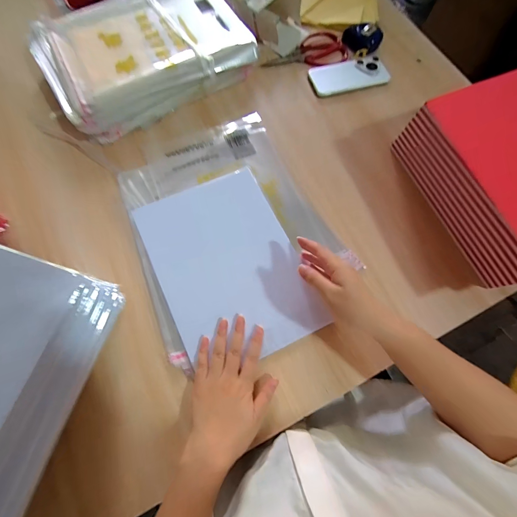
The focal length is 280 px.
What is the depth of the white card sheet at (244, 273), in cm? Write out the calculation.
Edge pixels: (199, 184), (266, 355)
Physical size across the line of sight: about 28.9 cm
Size in pixels = sqrt((266 - 199)^2 + (355 - 184)^2) = 184 px
Depth = focal length * physical size / size in pixels = 280 * 28.9 / 184 = 44.0 cm
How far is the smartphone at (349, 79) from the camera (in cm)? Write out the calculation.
Edge pixels: (310, 84), (386, 68)
Physical size across the line of sight: about 16.1 cm
Size in pixels = sqrt((386 - 310)^2 + (84 - 68)^2) = 78 px
Depth = focal length * physical size / size in pixels = 280 * 16.1 / 78 = 57.8 cm
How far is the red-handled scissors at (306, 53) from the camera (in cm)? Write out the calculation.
Edge pixels: (260, 64), (346, 47)
Physical size across the line of sight: about 18.7 cm
Size in pixels = sqrt((346 - 260)^2 + (64 - 47)^2) = 88 px
Depth = focal length * physical size / size in pixels = 280 * 18.7 / 88 = 59.5 cm
